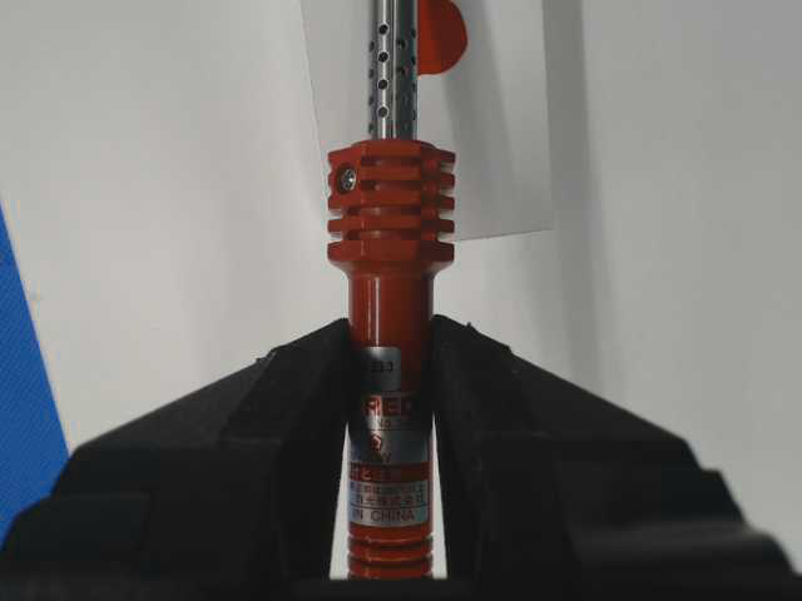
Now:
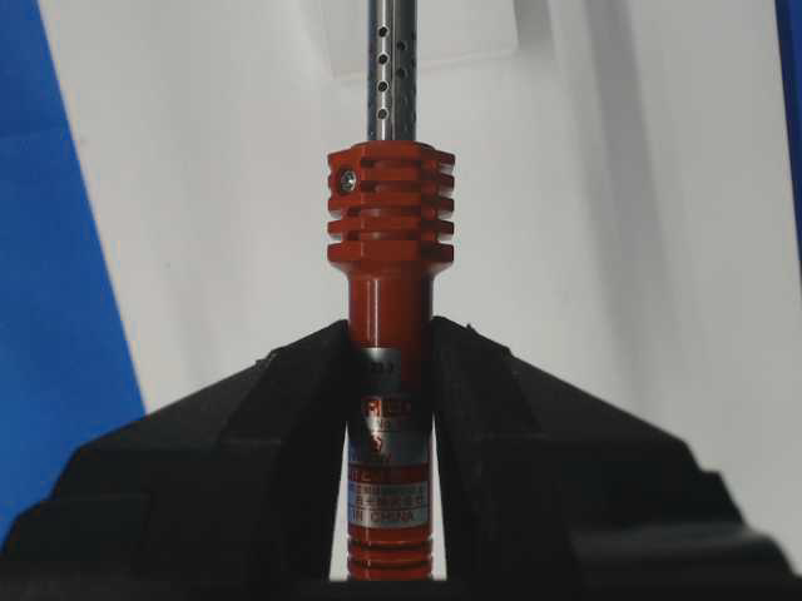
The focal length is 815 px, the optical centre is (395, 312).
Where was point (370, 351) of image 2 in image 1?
moved
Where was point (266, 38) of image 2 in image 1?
[255, 190]
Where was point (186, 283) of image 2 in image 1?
hidden
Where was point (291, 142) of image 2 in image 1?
[280, 307]
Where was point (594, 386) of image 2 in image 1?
hidden
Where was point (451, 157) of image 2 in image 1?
on the gripper
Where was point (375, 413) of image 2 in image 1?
moved
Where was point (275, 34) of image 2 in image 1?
[265, 186]
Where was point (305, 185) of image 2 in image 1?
hidden
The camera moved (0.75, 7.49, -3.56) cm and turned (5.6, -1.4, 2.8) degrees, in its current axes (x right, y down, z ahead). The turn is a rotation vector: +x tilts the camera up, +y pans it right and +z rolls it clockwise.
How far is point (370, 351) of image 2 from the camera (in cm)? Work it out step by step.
Same point in image 1: it moved, so can't triangulate
Estimated depth ~ 15.2 cm
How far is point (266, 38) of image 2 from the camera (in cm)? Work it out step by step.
Same point in image 1: (255, 190)
Lens distortion: small
Corrected for the turn = (255, 190) rotated by (-5.6, 1.4, -2.8) degrees = (273, 277)
Parallax in y = 277 - 38 = 239 px
Pixels from centre = 277 - 312 = -35 px
Depth = (focal length * move down - pixels from centre * move ahead) / parallax = (815 * 7.49 - (-35) * (-3.56)) / 239 = (6104.35 - 124.6) / 239 = 5979.75 / 239 = 25.0 cm
